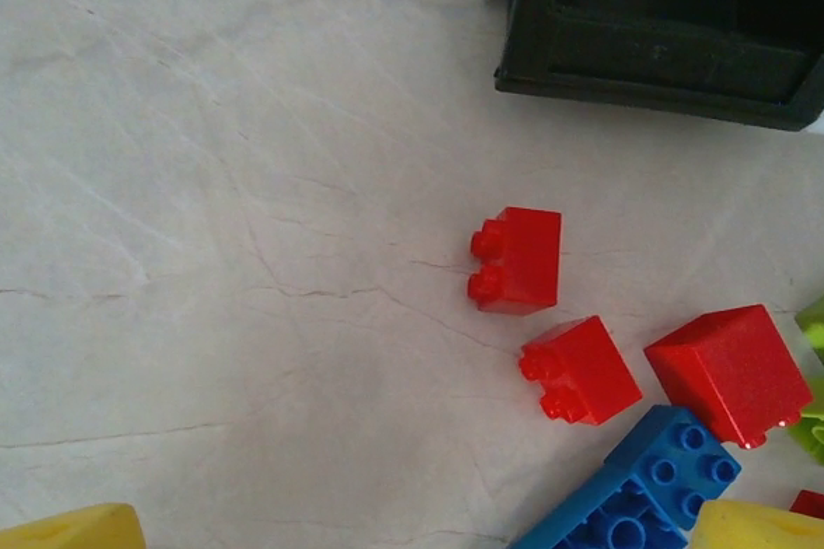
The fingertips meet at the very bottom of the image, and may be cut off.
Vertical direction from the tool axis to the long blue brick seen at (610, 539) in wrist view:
down
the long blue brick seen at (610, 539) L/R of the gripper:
right
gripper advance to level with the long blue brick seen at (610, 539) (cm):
6.5
